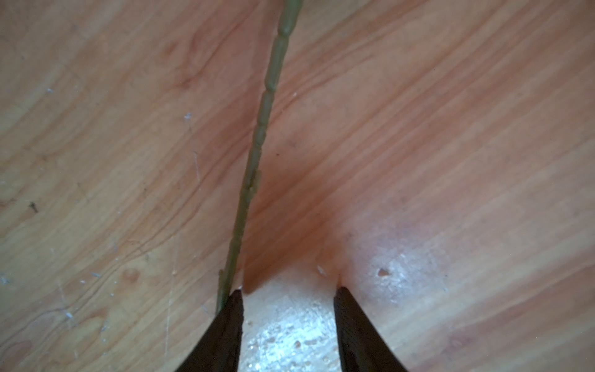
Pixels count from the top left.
For a straight-on approach to the stem, shift the end effector 0.008 meters left and 0.079 meters up.
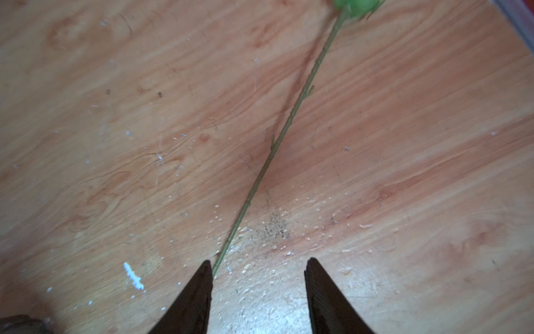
For a straight-on approach to the stem, shift the end effector 0.076 meters right and 0.121 meters up.
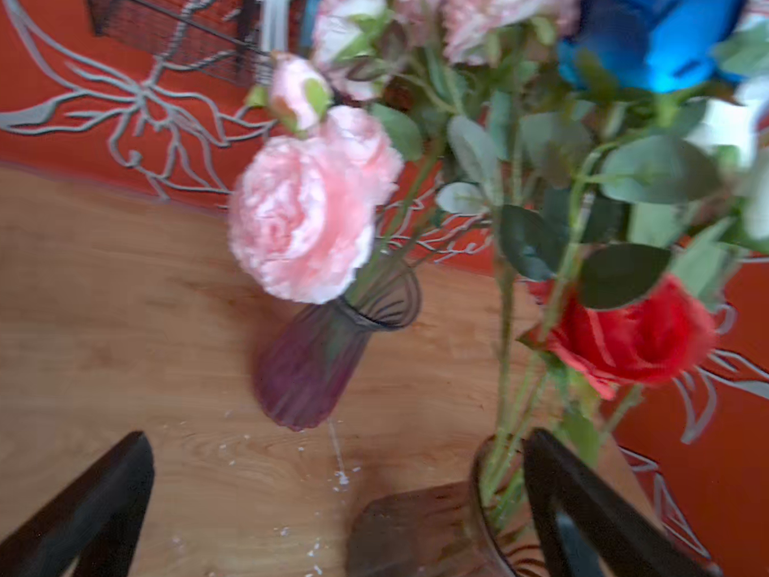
For a straight-on approach to the brown vase located at (422, 538), shift the end effector 0.074 meters right and 0.261 meters down.
